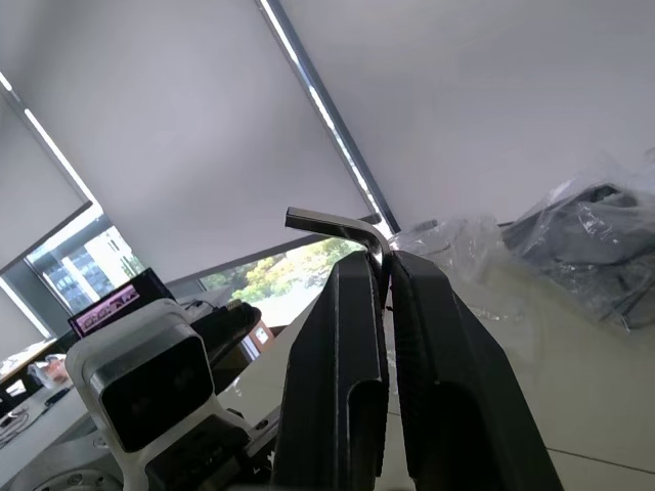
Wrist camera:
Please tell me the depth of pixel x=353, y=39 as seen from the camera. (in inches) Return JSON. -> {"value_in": 30.6}
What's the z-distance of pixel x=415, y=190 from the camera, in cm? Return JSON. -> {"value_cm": 90.8}
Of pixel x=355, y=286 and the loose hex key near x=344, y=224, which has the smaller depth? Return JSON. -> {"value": "pixel x=355, y=286"}
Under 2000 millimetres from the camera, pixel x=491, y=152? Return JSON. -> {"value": true}
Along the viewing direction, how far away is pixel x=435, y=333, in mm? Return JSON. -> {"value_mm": 67}
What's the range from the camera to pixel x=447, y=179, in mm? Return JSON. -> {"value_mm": 842}
